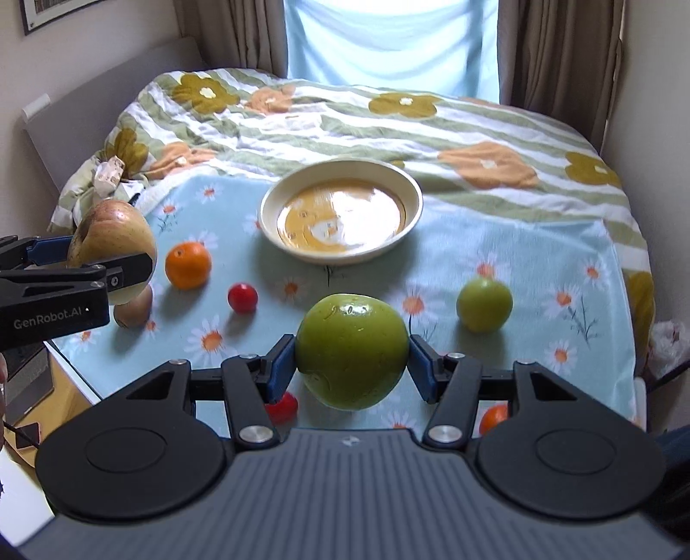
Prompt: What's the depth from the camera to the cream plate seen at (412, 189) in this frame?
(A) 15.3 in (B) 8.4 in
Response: A

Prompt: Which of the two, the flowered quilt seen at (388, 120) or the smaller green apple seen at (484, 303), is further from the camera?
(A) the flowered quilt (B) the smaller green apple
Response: A

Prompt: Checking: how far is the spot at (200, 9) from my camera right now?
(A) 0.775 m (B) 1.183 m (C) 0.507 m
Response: B

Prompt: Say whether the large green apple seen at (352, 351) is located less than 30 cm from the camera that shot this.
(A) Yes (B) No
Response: A

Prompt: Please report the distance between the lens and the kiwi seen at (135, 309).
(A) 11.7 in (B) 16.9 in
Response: A

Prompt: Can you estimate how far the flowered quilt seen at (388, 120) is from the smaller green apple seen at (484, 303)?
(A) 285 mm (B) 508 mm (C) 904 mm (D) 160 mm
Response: C

